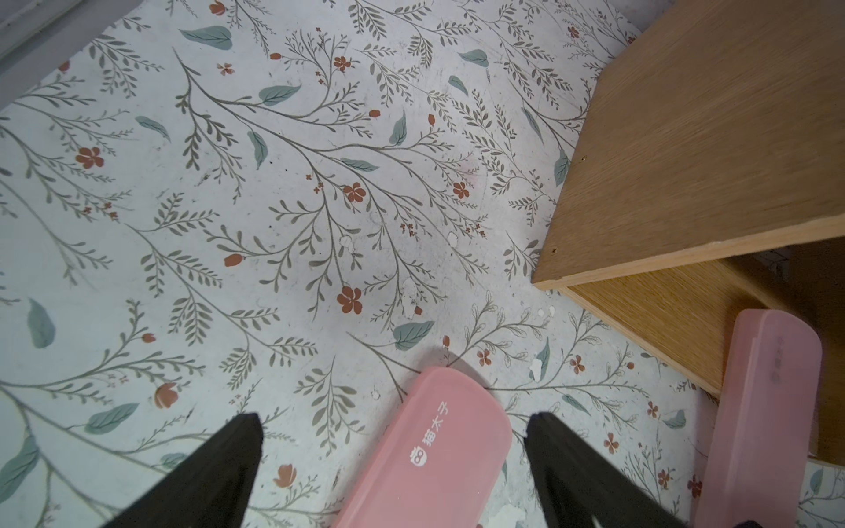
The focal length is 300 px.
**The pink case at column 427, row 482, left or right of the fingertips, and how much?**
The horizontal offset in the image from the tool tip to the pink case at column 427, row 482 is 1.6 cm right.

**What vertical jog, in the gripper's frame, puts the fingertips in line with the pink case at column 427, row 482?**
According to the wrist camera, the pink case at column 427, row 482 sits relative to the claw's center line at 11.3 cm down.

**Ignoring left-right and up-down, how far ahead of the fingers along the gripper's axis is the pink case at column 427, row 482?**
The fingertips would come level with the pink case at column 427, row 482 after a forward move of 4.5 cm.

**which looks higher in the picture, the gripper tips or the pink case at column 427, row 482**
In the picture, the gripper tips appear higher than the pink case at column 427, row 482.

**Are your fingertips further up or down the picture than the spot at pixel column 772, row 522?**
In the picture, the fingertips appear further up.

